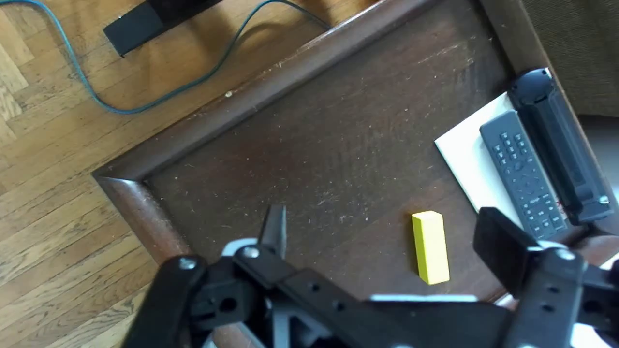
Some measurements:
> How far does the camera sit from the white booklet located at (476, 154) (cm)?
Approximately 44.2 cm.
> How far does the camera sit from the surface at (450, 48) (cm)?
Approximately 43.0 cm.
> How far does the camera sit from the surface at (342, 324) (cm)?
Approximately 7.7 cm.
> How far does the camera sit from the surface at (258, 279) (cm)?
Approximately 10.2 cm.
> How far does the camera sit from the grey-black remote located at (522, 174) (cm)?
Approximately 42.6 cm.
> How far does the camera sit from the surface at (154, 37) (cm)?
Approximately 89.4 cm.
